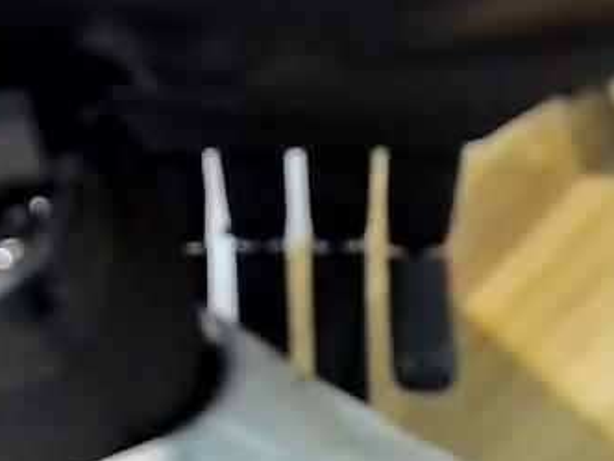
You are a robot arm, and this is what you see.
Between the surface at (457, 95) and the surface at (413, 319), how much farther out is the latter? Depth difference is 5.5 centimetres.
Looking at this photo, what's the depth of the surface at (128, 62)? It's roughly 5.6 centimetres from the lens.
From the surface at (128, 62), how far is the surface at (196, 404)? Close to 4.3 centimetres.
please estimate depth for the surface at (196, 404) About 7.2 centimetres.
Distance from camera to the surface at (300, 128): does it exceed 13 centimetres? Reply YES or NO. NO.
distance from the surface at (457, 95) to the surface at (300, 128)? Best guess: 2.0 centimetres.
